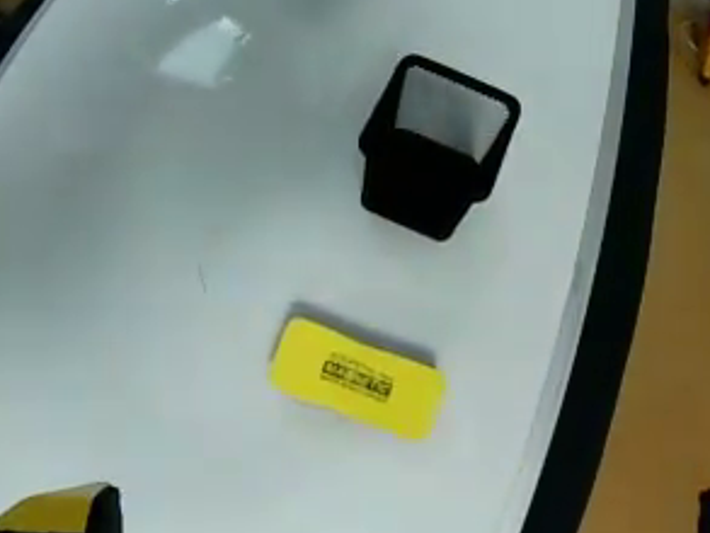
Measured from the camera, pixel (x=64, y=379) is 33.9cm away.
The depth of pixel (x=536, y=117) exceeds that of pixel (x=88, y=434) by 6.7cm.
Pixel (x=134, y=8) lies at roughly 41.8cm from the camera.
